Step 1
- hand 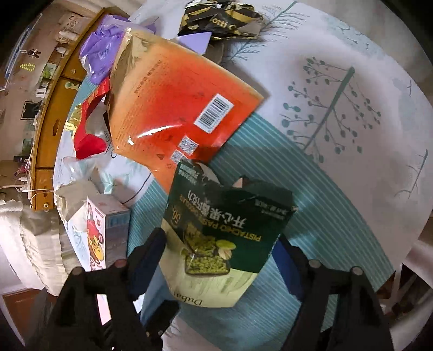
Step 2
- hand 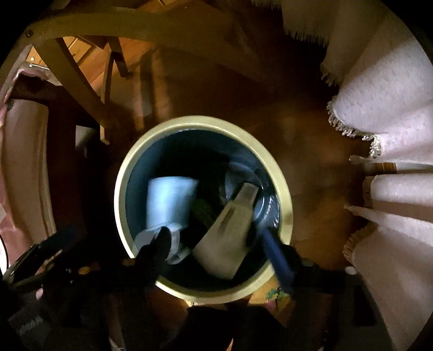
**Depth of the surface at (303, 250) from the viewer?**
14.0 in

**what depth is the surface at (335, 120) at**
10.2 in

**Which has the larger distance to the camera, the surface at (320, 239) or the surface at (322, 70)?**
The surface at (320, 239)

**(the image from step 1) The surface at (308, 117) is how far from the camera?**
4.2 in

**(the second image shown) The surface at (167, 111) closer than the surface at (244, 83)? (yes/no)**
No

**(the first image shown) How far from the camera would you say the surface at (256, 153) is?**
4.8 in

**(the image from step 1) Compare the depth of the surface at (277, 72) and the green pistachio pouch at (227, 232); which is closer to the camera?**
The green pistachio pouch at (227, 232)

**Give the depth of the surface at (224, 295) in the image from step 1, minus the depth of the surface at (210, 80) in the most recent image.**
-11.8 in

